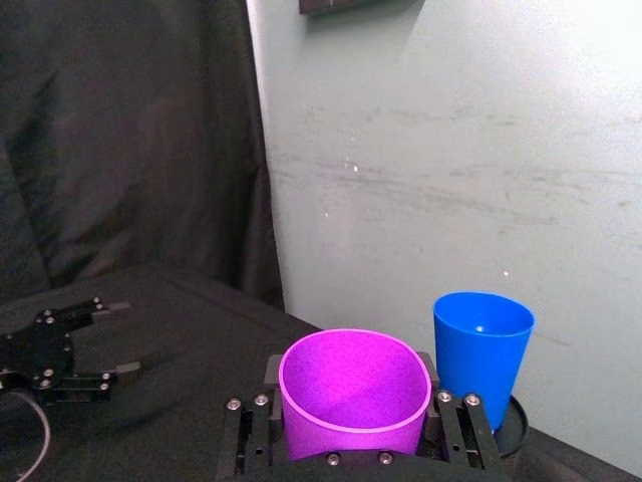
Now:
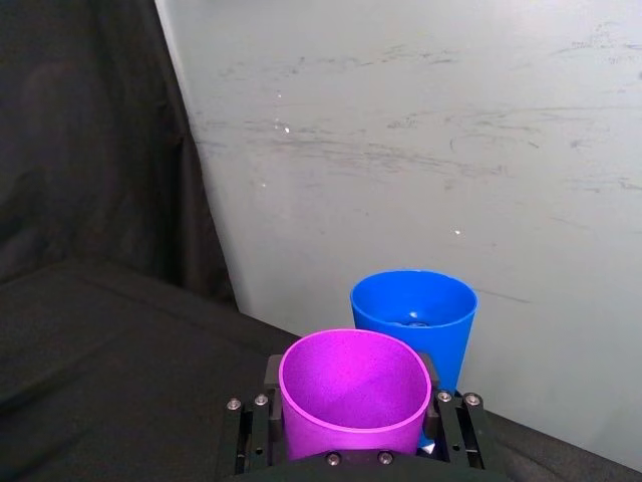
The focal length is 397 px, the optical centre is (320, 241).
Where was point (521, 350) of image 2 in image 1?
[560, 392]
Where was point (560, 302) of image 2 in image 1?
[601, 348]
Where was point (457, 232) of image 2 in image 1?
[506, 273]
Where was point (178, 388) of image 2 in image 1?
[257, 375]
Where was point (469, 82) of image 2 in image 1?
[529, 143]
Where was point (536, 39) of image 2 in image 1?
[591, 112]
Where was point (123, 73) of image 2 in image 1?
[220, 108]
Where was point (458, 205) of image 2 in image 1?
[509, 249]
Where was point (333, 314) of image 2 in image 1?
hidden
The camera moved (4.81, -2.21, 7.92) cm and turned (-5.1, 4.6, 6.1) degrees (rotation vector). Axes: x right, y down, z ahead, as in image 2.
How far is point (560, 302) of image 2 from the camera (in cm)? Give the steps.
Same point in image 1: (601, 348)
Lens distortion: small
Corrected for the turn = (601, 348) rotated by (5.1, -4.6, -6.1) degrees = (559, 280)
Disparity in y = 280 - 302 = -22 px
Pixels from centre = 280 - 241 = 39 px
Depth = (focal length * move down - pixels from centre * move ahead) / disparity = (397 * (-2.21) - 39 * 7.92) / (-22) = (-877.37 - 308.88) / (-22) = -1186.25 / (-22) = 53.9 cm
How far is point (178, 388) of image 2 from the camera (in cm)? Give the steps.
Same point in image 1: (257, 375)
Lens distortion: small
Corrected for the turn = (257, 375) rotated by (5.1, -4.6, -6.1) degrees = (239, 346)
Disparity in x = 239 - 178 = 61 px
Pixels from centre = 239 - 320 = -81 px
Depth = (focal length * move right - pixels from centre * move ahead) / disparity = (397 * 4.81 - (-81) * 7.92) / 61 = (1909.57 - (-641.52)) / 61 = 2551.09 / 61 = 41.8 cm
